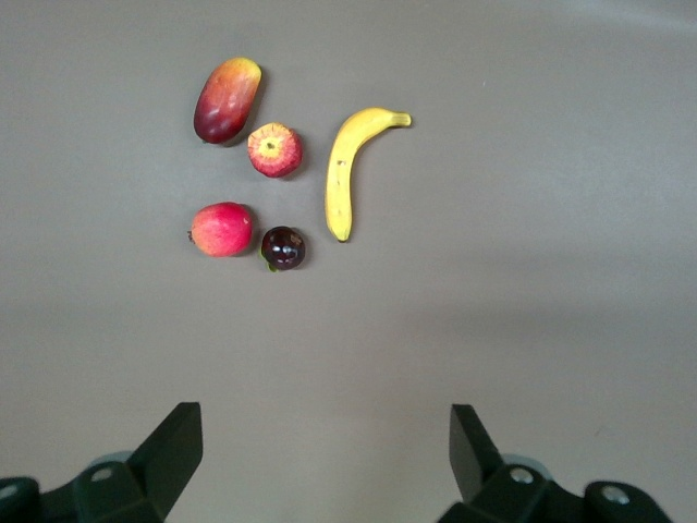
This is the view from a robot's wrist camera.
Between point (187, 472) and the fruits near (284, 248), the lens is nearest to point (187, 472).
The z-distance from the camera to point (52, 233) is sixty-three centimetres.
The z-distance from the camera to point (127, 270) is sixty-three centimetres.
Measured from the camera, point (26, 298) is sixty-five centimetres away.
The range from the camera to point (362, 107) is fifty-eight centimetres.
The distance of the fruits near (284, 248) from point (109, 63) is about thirty-seven centimetres.
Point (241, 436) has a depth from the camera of sixty-six centimetres.
